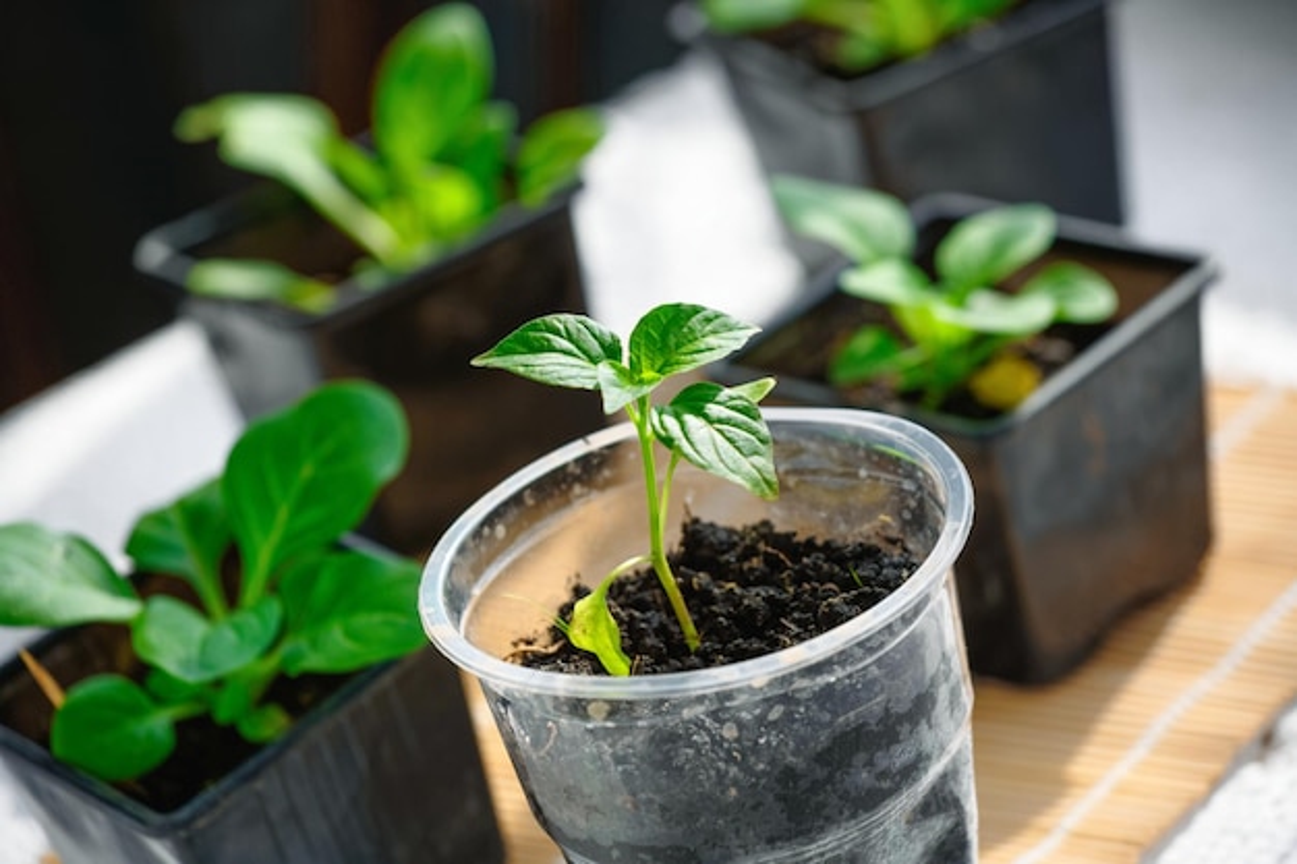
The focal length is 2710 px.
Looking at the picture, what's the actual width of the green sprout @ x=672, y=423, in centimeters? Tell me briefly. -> The green sprout @ x=672, y=423 measures 4.7 cm across.
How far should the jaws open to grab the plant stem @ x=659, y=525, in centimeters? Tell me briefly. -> The breadth of the plant stem @ x=659, y=525 is about 0.2 cm.
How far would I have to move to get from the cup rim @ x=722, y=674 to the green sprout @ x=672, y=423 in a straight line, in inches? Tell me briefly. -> The distance separating the cup rim @ x=722, y=674 and the green sprout @ x=672, y=423 is roughly 1.4 in.
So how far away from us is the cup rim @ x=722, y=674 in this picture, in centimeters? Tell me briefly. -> Seen from the camera, the cup rim @ x=722, y=674 lies at a depth of 36.8 cm.
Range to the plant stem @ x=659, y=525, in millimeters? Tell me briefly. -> The plant stem @ x=659, y=525 sits 395 mm from the camera.
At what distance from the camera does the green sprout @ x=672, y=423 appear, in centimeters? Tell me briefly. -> The green sprout @ x=672, y=423 lies at roughly 37.9 cm from the camera.
